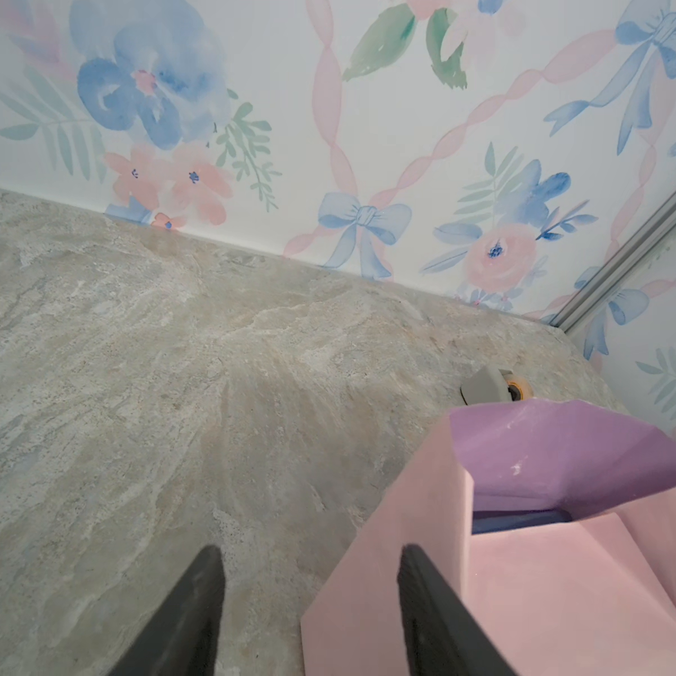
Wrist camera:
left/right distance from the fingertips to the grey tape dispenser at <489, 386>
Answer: 0.202 metres right
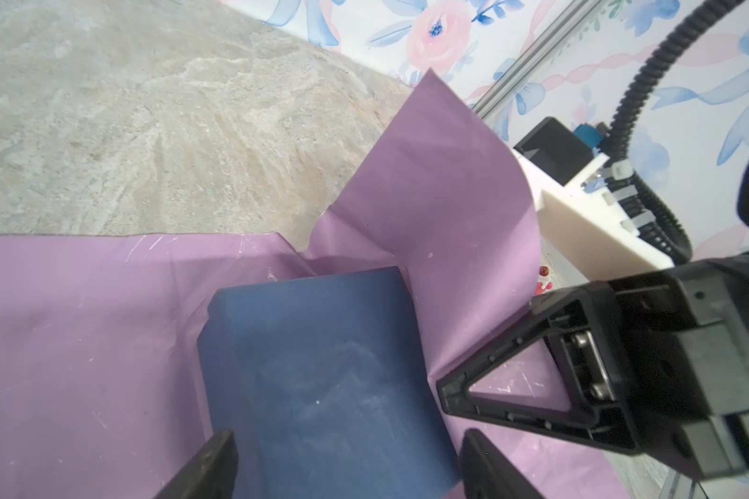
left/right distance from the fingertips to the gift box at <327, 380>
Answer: 0.013 metres left
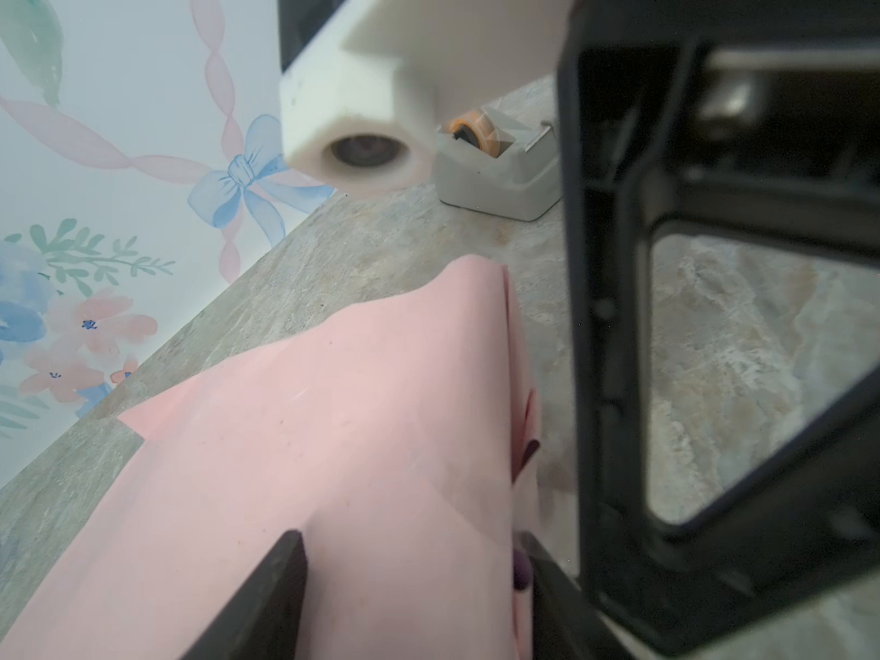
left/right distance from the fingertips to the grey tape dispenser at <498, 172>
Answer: 0.059 metres right
